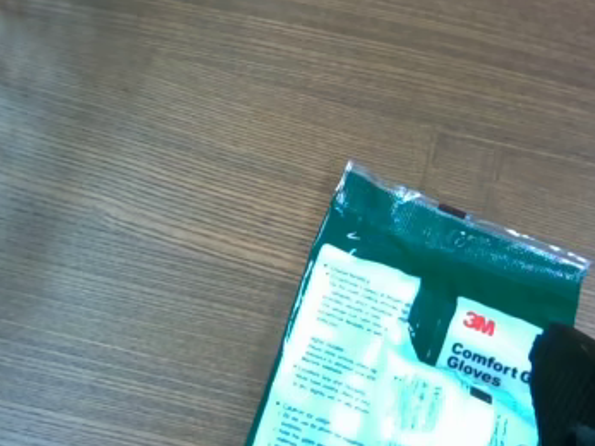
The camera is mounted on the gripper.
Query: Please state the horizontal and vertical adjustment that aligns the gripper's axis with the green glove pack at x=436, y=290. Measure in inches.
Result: right by 3.6; down by 4.2
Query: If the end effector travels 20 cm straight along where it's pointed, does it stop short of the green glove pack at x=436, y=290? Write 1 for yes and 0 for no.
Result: 0
